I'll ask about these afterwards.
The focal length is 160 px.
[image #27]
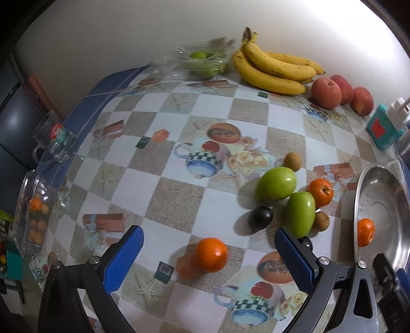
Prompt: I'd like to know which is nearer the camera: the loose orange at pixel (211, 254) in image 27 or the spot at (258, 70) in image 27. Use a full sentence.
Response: Of the loose orange at pixel (211, 254) in image 27 and the spot at (258, 70) in image 27, the camera is closer to the loose orange at pixel (211, 254) in image 27.

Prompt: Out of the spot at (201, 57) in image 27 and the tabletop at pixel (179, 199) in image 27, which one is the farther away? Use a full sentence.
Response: Between the spot at (201, 57) in image 27 and the tabletop at pixel (179, 199) in image 27, the object deeper in the scene is the spot at (201, 57) in image 27.

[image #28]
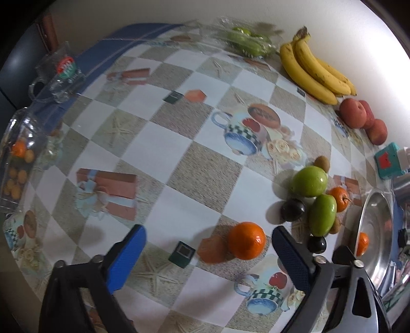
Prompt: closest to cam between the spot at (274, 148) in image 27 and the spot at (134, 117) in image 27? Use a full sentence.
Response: Of the two, the spot at (274, 148) in image 27 and the spot at (134, 117) in image 27, the one nearest the camera is the spot at (274, 148) in image 27.

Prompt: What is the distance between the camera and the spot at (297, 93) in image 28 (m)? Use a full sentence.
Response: The camera is separated from the spot at (297, 93) in image 28 by 0.234 metres.

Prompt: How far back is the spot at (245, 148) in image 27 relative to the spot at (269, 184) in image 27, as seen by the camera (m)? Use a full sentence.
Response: The extra depth of the spot at (245, 148) in image 27 over the spot at (269, 184) in image 27 is 0.059 metres.

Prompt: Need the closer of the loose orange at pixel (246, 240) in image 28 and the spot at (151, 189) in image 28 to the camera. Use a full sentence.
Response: Of the two, the loose orange at pixel (246, 240) in image 28 and the spot at (151, 189) in image 28, the one nearest the camera is the loose orange at pixel (246, 240) in image 28.

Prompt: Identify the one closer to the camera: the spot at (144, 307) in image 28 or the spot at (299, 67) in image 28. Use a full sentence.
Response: Between the spot at (144, 307) in image 28 and the spot at (299, 67) in image 28, the lens is nearest to the spot at (144, 307) in image 28.

